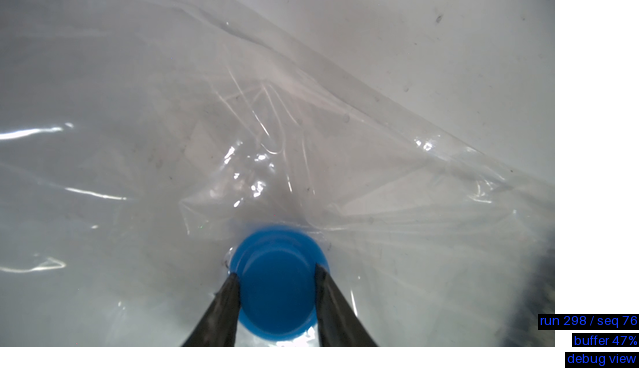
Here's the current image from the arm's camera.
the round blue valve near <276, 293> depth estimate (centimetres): 8.7
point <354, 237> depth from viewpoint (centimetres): 11.5
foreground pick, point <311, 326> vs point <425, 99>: point <311, 326>
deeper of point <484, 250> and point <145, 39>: point <484, 250>
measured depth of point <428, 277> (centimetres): 12.1
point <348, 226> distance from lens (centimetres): 11.5
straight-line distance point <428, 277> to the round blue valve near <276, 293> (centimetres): 10.2
